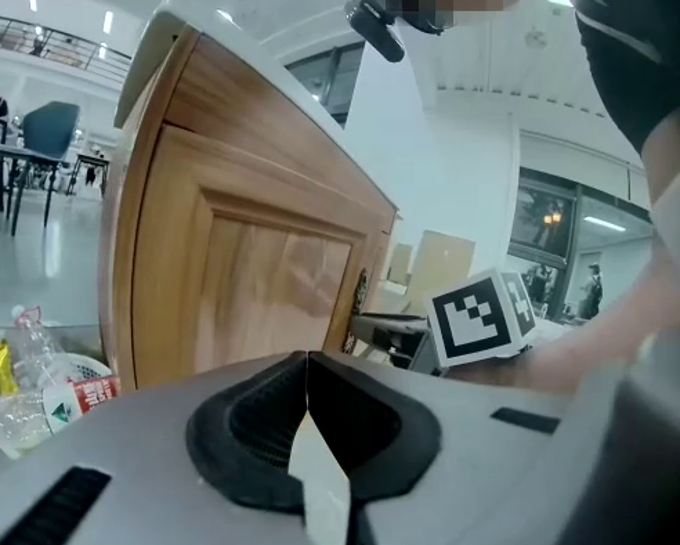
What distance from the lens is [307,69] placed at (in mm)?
3442

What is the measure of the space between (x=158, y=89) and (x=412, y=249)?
2.611 metres

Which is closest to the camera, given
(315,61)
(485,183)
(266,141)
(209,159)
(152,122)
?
(152,122)

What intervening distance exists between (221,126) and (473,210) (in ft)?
8.801

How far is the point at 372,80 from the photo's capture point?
2500 mm

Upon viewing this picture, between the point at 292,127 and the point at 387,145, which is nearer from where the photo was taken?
the point at 292,127

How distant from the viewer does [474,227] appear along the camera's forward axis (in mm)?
2183

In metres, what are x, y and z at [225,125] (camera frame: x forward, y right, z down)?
(0.114, -0.081, -0.107)

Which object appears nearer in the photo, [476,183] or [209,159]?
[209,159]

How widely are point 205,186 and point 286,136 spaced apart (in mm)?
96

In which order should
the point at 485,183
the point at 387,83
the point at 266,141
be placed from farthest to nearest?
the point at 387,83 > the point at 485,183 > the point at 266,141

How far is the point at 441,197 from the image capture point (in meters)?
2.309

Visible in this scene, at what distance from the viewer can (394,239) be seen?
258.6 centimetres

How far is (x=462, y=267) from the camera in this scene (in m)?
2.223

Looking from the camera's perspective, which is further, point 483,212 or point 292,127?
point 483,212

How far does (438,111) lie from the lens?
2.181m

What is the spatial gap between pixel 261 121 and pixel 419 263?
2.493 metres

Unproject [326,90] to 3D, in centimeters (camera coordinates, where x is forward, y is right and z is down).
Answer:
(320.3, -12.7, -355.3)

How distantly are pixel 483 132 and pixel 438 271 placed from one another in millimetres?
1786

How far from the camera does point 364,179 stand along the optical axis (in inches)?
13.30

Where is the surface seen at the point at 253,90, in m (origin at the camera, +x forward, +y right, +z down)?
(0.120, -0.065, -0.146)

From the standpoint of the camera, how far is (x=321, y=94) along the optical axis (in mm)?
3286

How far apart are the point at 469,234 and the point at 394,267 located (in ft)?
3.077
